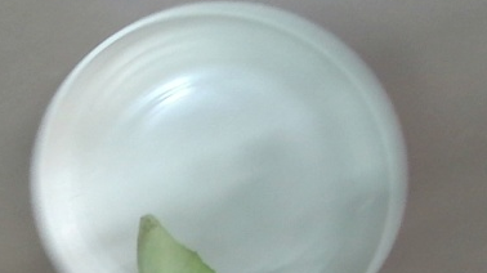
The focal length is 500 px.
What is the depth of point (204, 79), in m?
0.273
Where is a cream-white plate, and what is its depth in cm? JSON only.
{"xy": [224, 119], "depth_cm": 28.0}
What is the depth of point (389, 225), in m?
0.278
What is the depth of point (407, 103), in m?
0.275
